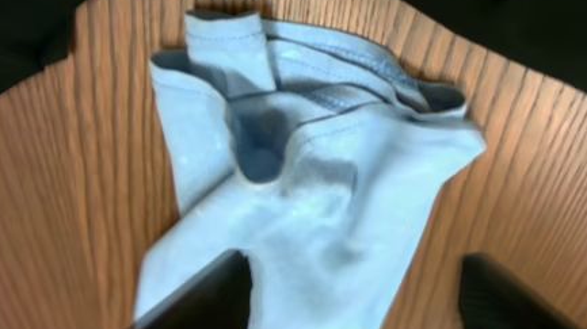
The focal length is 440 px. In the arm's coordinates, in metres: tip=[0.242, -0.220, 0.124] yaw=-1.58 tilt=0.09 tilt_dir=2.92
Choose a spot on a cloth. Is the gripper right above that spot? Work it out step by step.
Cloth: at (320, 142)
Going straight down, the gripper lands at: (361, 51)
Gap right in the picture ≈ -0.019 m
Gap up in the picture ≈ -0.043 m
Picture right, in the arm's axes = (cos(yaw), sin(yaw)) = (cos(-1.58), sin(-1.58)) = (-0.009, -1.000)
Picture up, in the arm's axes = (-sin(yaw), cos(yaw)) = (1.000, -0.009)
Move = gap right × picture right + gap up × picture up = -0.019 × (-0.009, -1.000) + (-0.043) × (1.000, -0.009) = (-0.043, 0.019) m
New position = tip + move = (0.242, -0.220) + (-0.043, 0.019) = (0.199, -0.201) m
Length of the move = √((-0.043)² + 0.019²) = 0.047 m
Lined up (within 0.02 m)? 0.047 ≥ 0.02, so no
